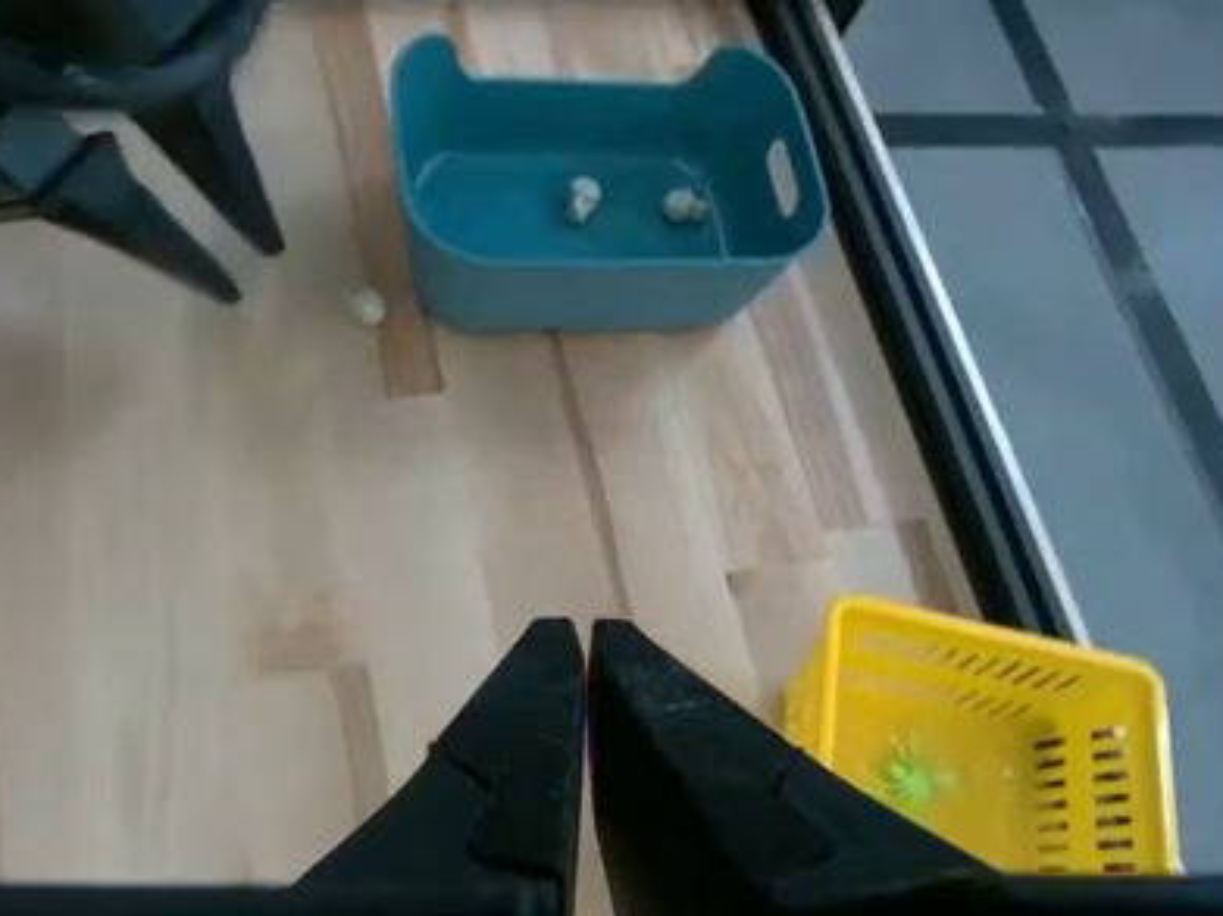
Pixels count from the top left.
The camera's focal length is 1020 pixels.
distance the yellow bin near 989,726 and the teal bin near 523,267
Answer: 226 mm
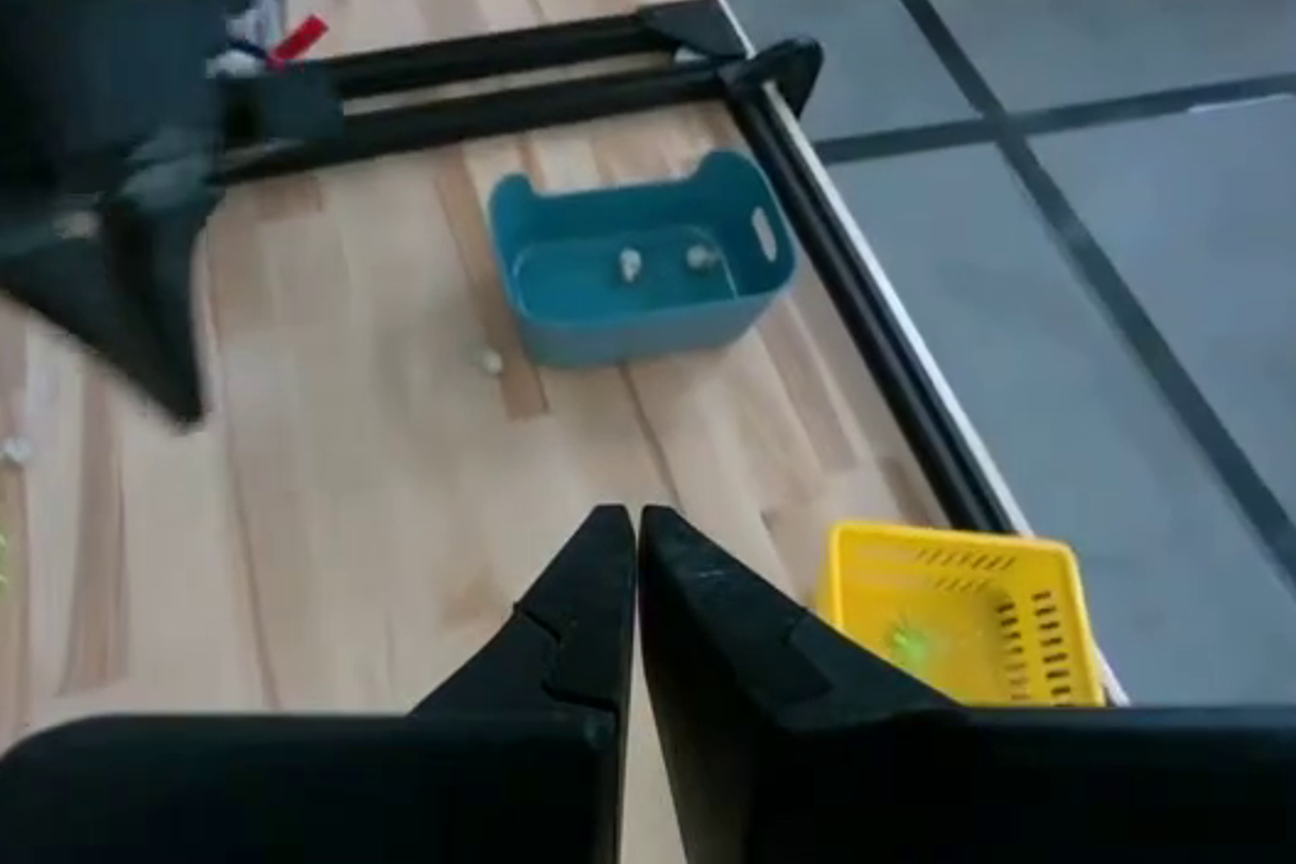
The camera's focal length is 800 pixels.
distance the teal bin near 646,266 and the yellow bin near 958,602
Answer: 247 mm
